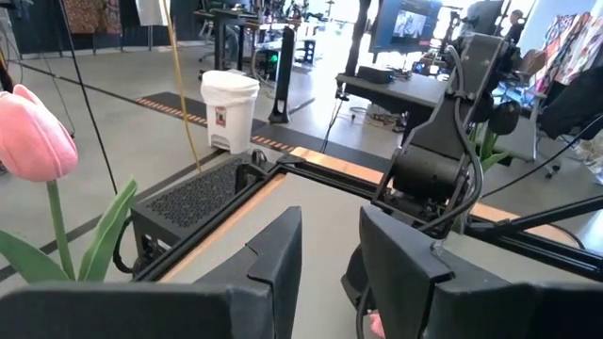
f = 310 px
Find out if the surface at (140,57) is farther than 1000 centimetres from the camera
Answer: No.
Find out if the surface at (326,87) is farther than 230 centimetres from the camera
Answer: Yes.
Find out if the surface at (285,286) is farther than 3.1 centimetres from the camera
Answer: Yes.
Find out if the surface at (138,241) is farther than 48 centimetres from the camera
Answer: Yes.
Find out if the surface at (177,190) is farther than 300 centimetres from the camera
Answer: No.
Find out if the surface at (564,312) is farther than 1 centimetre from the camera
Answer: Yes.
